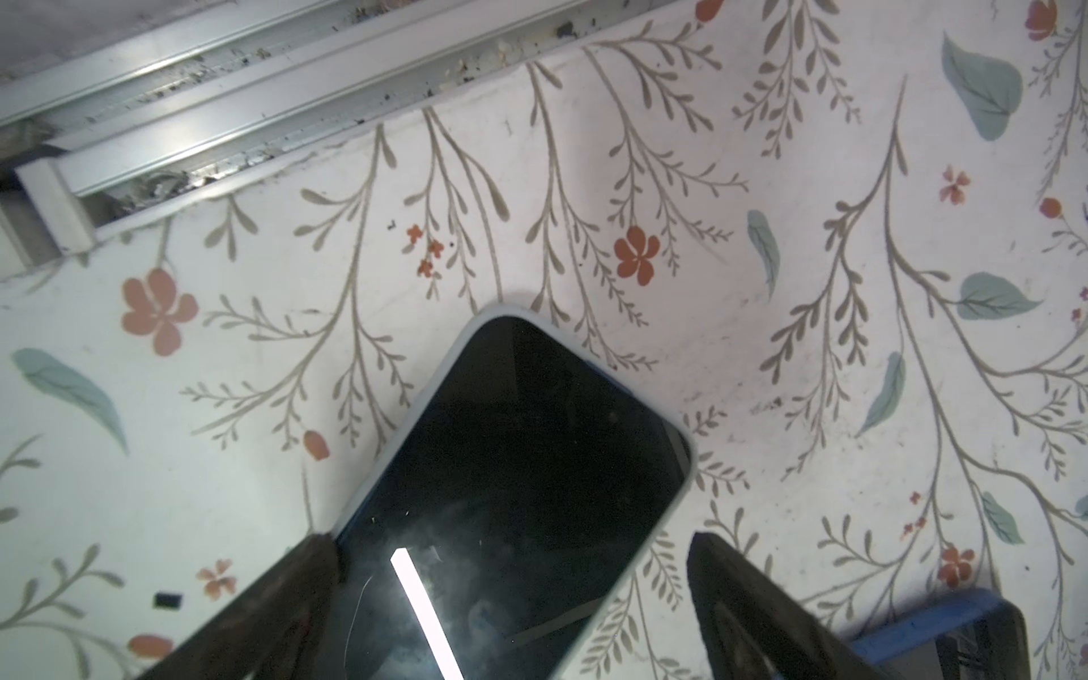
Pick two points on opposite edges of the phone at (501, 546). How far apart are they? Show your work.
Actual size ≈ 7.3 cm
Edge pixels: (376, 463), (597, 611)
Apparent size = √((597 − 376)² + (611 − 463)²) = 266 px
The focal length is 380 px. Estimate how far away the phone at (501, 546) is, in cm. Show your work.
Depth = focal length × actual size / apparent size = 380 × 7.3 / 266 = 10.4 cm
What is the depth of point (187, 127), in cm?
10.5
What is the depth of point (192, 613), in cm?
10.4
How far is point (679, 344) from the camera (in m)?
0.111
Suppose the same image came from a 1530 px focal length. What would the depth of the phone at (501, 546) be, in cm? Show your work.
Depth = focal length × actual size / apparent size = 1530 × 7.3 / 266 = 42.0 cm
